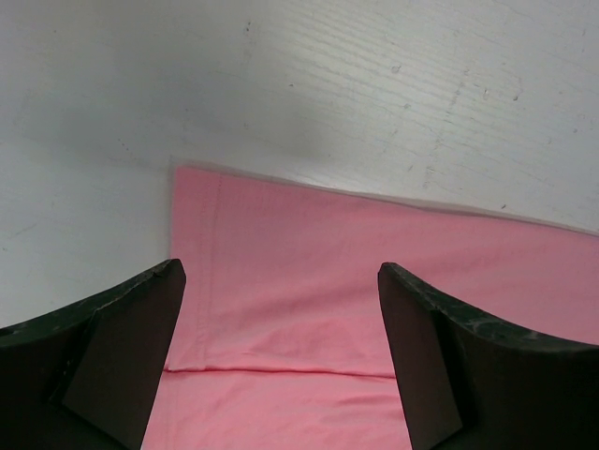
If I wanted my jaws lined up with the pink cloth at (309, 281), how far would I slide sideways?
right 16 millimeters
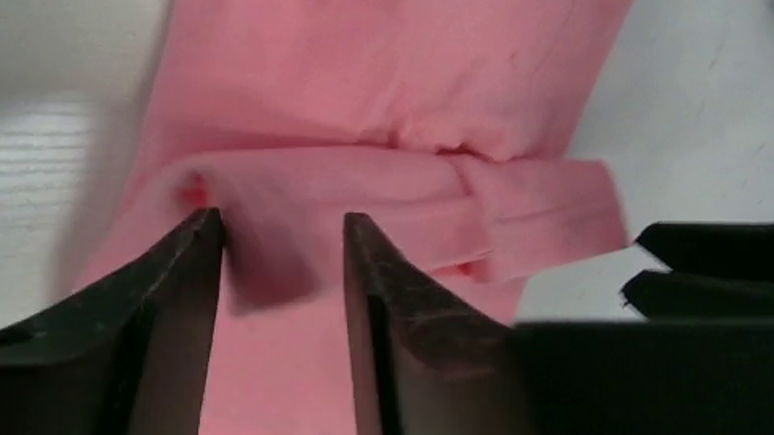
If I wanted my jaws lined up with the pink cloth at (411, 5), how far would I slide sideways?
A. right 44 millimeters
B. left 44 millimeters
A.
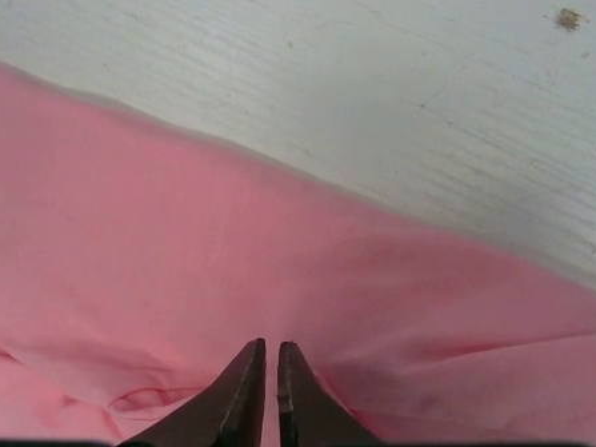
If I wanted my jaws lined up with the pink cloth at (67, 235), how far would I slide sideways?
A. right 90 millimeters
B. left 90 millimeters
B.
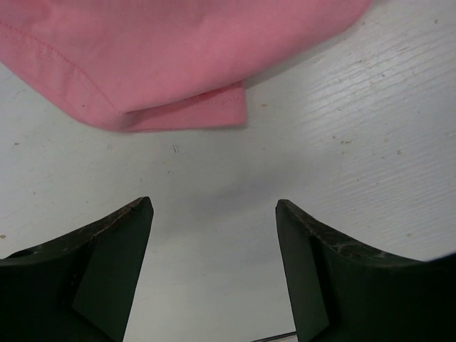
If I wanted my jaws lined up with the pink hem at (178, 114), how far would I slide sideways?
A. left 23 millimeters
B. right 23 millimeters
A.
